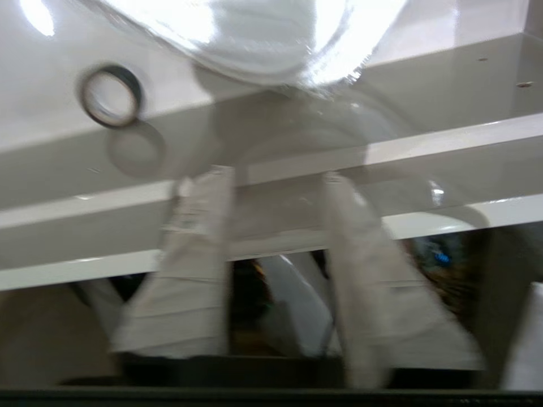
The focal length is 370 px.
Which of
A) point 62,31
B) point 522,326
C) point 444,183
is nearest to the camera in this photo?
point 444,183

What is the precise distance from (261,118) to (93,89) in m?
0.174

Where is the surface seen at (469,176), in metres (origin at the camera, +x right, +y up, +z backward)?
(0.100, 0.014, -0.191)

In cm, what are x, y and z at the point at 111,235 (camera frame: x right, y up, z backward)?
(-9.9, -2.0, -21.9)

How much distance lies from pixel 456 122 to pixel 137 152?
241 mm

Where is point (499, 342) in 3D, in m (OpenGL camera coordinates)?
(0.478, -0.294, -0.796)

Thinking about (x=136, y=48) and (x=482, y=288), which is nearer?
(x=136, y=48)

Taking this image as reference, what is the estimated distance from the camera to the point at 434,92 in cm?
25.2

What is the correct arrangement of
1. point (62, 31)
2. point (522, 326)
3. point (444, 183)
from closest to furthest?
point (444, 183) → point (62, 31) → point (522, 326)

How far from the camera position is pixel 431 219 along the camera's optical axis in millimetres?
176

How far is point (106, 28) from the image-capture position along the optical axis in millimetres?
307

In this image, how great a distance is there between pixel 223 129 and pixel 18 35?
0.698ft

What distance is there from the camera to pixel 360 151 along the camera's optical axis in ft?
0.711

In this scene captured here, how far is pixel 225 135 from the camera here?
278mm

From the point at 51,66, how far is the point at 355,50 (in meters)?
0.276

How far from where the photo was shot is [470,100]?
234 mm

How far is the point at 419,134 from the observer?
21.0cm

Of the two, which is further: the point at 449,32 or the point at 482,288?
the point at 482,288

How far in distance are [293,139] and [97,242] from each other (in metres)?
0.141

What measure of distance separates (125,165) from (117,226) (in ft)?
0.297

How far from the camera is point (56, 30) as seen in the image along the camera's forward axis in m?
0.308

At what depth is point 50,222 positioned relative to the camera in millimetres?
237
